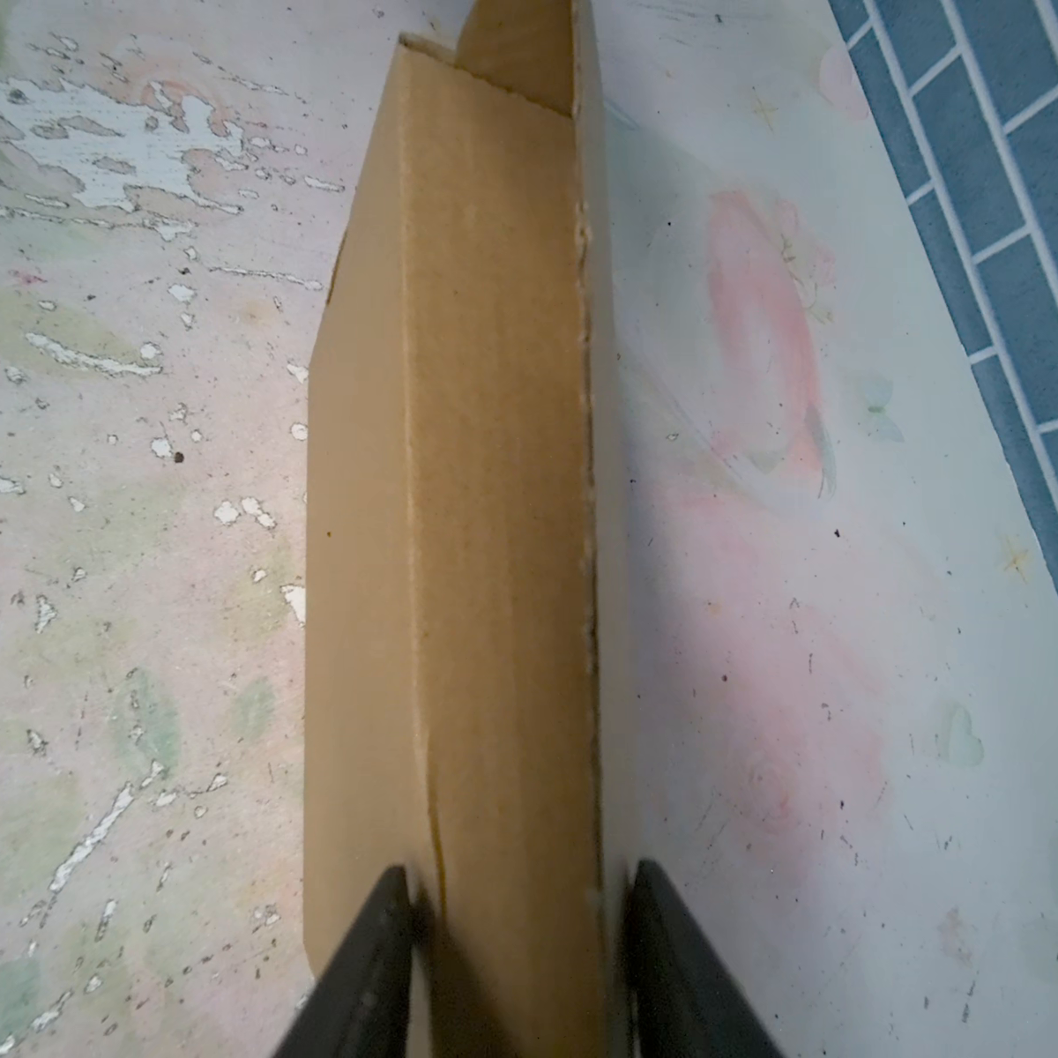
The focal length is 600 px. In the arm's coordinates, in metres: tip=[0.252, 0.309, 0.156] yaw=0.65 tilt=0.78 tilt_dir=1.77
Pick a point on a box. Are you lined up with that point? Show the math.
Box: at (477, 458)
Spot straight below the gripper: (506, 895)
Gap right in the image ≈ -0.009 m
Gap up in the image ≈ 0.064 m
Image right, in the arm's axes = (cos(yaw), sin(yaw)) = (cos(0.65), sin(0.65)) = (0.796, 0.605)
Image up, in the arm's axes = (-sin(yaw), cos(yaw)) = (-0.605, 0.796)
Move = gap right × image right + gap up × image up = -0.009 × (0.796, 0.605) + 0.064 × (-0.605, 0.796) = (-0.046, 0.045) m
New position = tip + move = (0.252, 0.309) + (-0.046, 0.045) = (0.206, 0.354) m
Distance to move = √((-0.046)² + 0.045²) = 0.064 m
Lined up (within 0.02 m)? 0.064 ≥ 0.02, so no
